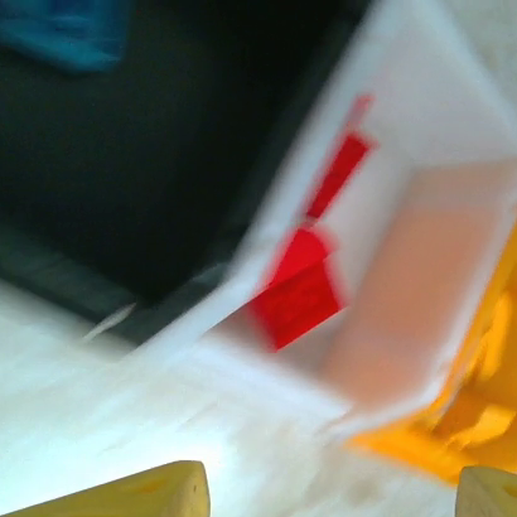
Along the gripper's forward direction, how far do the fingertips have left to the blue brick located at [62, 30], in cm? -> 12.7 centimetres
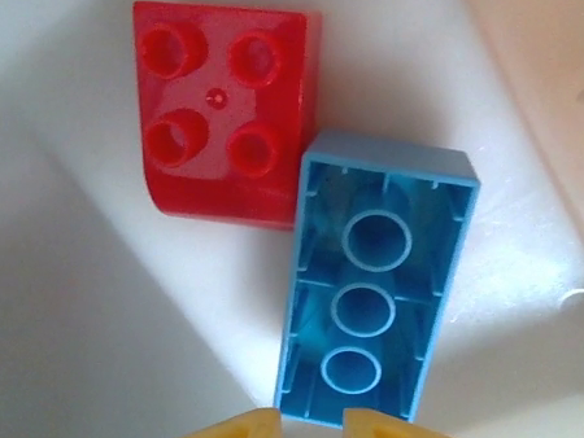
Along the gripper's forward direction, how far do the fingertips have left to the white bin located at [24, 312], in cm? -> 4.3 centimetres
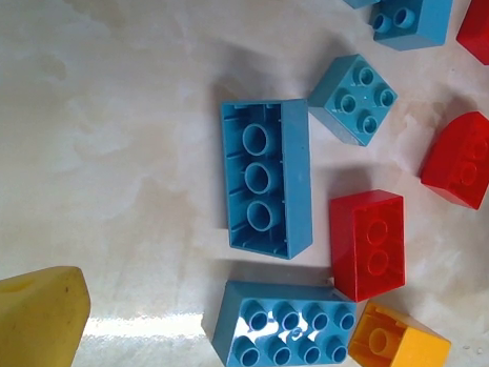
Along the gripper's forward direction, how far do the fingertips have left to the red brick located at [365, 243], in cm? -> 9.1 centimetres
